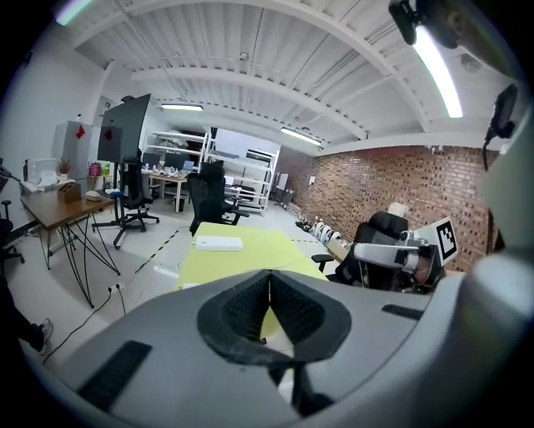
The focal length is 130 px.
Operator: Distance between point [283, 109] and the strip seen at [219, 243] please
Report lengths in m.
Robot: 3.31
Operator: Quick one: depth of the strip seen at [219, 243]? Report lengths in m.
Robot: 0.55
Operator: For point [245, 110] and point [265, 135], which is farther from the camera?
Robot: point [265, 135]
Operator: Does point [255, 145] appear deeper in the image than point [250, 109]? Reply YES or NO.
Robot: YES
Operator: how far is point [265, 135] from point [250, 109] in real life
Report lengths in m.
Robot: 0.93
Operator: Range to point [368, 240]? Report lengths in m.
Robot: 0.88
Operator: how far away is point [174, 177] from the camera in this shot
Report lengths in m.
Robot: 2.35
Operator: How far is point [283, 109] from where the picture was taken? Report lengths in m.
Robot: 2.56
